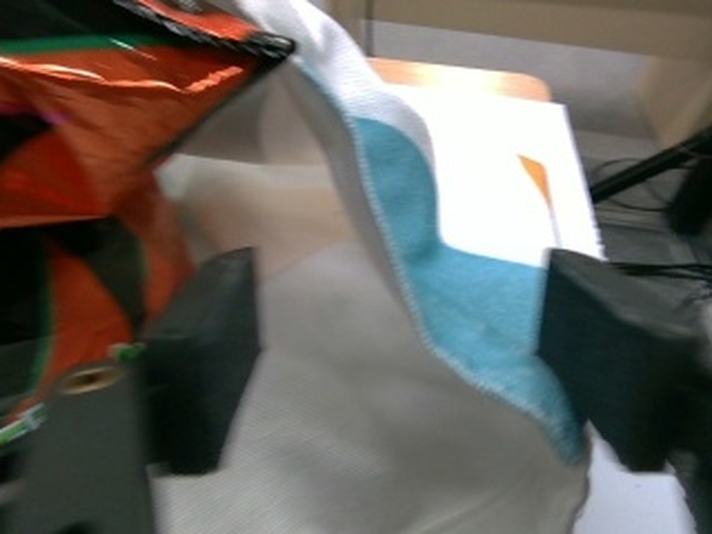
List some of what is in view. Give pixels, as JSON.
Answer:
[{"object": "chip bag", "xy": [23, 145]}]

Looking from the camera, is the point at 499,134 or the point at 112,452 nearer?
the point at 112,452

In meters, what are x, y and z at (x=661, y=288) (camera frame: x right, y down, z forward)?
(0.795, 0.055, 1.222)

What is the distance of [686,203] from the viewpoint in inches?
49.69

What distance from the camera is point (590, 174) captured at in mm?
1526

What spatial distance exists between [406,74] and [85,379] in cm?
41.5

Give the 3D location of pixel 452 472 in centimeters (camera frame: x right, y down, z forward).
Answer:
(3.3, 7.1, 16.4)

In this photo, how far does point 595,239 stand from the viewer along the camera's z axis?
0.849ft

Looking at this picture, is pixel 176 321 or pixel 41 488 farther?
pixel 176 321

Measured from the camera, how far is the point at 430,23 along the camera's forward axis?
1411mm

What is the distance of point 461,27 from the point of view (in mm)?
1404

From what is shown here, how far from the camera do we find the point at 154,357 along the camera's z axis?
0.076m

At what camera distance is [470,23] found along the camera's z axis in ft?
4.573

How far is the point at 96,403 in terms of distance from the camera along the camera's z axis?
0.220 feet

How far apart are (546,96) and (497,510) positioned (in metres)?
0.364

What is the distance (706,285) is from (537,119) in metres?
1.123

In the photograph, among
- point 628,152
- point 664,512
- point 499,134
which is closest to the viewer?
point 664,512

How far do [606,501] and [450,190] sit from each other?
17.7 centimetres
